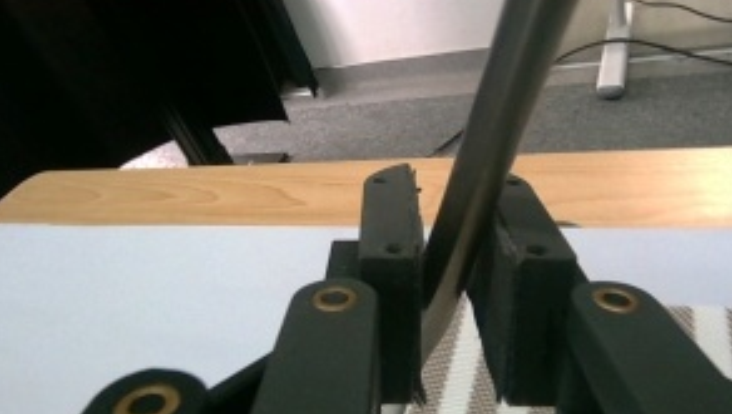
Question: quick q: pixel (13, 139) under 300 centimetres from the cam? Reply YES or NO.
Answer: YES

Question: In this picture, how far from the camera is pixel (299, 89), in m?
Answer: ~2.080 metres

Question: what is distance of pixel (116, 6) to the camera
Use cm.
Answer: ~133.9 centimetres

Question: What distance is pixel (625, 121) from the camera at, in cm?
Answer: ~130.5 centimetres

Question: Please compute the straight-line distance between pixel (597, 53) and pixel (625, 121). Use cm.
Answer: ~36.1 centimetres

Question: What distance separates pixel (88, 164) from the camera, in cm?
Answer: ~146.3 centimetres

